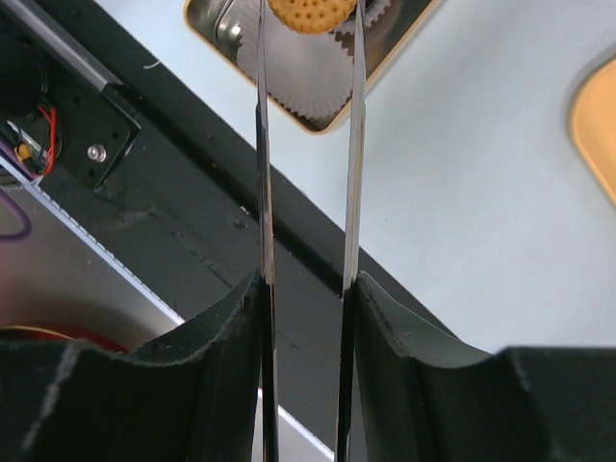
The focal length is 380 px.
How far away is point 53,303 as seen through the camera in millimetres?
366

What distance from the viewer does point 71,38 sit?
0.30m

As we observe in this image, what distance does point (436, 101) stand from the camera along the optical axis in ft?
0.84

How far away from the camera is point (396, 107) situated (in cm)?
26.1

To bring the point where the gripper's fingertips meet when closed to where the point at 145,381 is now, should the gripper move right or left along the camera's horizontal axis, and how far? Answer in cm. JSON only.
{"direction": "left", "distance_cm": 1.9}

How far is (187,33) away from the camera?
275mm

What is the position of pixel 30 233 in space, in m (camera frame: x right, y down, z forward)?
(-0.264, 0.000, 0.348)

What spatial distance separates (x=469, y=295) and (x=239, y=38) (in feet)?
0.81

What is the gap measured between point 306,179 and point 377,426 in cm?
21.9

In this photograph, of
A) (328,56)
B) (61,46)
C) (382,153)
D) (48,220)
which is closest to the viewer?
(328,56)

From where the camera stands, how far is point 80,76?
292 mm

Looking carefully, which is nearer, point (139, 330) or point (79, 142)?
point (79, 142)

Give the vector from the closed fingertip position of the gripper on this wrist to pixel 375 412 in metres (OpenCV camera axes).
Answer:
(0.017, 0.026, -0.059)

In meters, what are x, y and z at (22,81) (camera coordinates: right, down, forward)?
(-0.213, -0.112, 0.273)

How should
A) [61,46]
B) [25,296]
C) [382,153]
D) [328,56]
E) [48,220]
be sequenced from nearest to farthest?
[328,56] < [382,153] < [61,46] < [48,220] < [25,296]

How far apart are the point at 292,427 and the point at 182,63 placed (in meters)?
0.33

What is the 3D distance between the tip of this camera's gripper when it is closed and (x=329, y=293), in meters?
0.16

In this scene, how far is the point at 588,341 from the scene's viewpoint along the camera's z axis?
27.9 centimetres

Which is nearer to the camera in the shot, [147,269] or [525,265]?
[525,265]

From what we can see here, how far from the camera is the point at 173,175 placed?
304 mm

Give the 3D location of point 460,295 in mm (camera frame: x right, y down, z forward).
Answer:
(114, 47, 289)

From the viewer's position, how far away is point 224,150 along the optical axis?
304 millimetres

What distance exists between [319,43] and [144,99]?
0.15 metres

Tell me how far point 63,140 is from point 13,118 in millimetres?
37

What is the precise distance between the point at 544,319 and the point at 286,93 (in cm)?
25.1

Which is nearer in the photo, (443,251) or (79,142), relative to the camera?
(443,251)

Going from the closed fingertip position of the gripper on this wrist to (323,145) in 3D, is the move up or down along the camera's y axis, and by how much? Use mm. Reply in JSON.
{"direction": "up", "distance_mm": 82}
